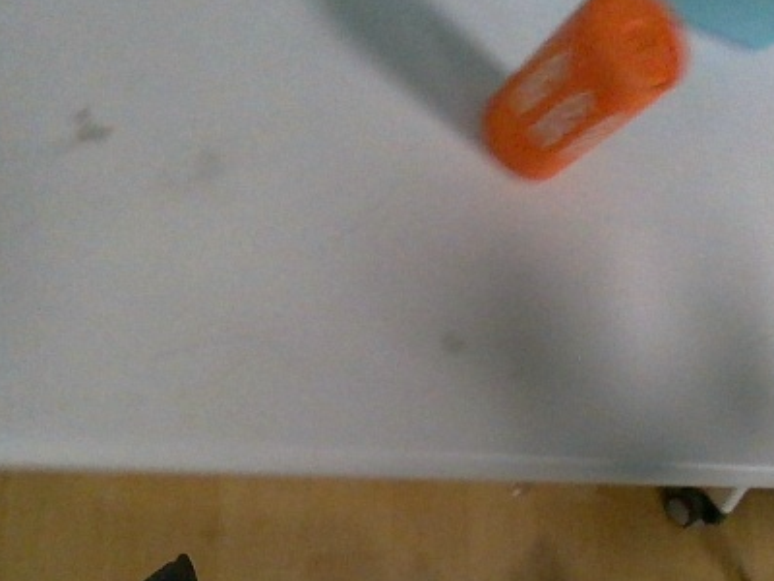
Question: Figure out the length of the orange cylinder. A rough figure will do. Reply in plain English.
Answer: Roughly 9 centimetres.

Question: Wider than 10 centimetres? I mean the orange cylinder. Write 1 for yes and 0 for no.
Answer: 0

